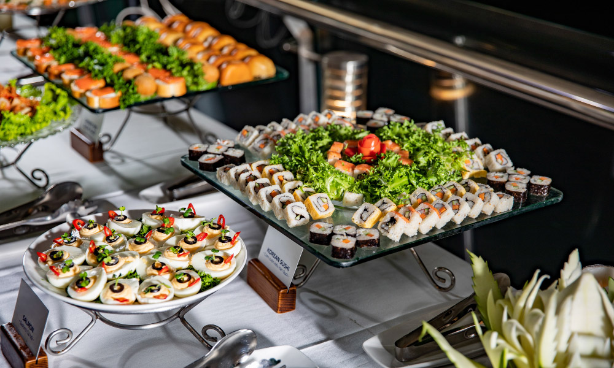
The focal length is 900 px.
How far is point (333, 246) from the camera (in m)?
1.05
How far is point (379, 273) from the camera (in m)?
1.30
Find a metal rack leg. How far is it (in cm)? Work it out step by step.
Location: (436, 275)
Edge pixels: (409, 249), (453, 288)
Apparent span = √((453 - 409)² + (288 - 249)²) = 59 px
True span ≈ 8.2 cm
Distance from the camera = focal length · true span / apparent span = 900 · 8.2 / 59 = 125.1 cm
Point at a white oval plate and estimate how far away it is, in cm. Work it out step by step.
Location: (109, 308)
Edge pixels: (23, 262), (229, 283)
Apparent span = √((229 - 23)² + (283 - 262)²) = 207 px
True span ≈ 24.2 cm
Distance from the camera = focal length · true span / apparent span = 900 · 24.2 / 207 = 105.2 cm
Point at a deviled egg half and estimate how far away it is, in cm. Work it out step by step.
Location: (60, 256)
Edge pixels: (38, 259), (84, 253)
Apparent span = √((84 - 38)² + (259 - 253)²) = 46 px
True span ≈ 5.6 cm
Distance from the camera = focal length · true span / apparent span = 900 · 5.6 / 46 = 109.6 cm
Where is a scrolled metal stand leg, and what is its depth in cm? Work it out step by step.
Location: (67, 340)
Edge pixels: (46, 351), (97, 316)
Apparent span = √((97 - 46)² + (351 - 316)²) = 62 px
True span ≈ 7.5 cm
Distance from the camera = focal length · true span / apparent span = 900 · 7.5 / 62 = 108.9 cm
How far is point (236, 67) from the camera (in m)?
1.66
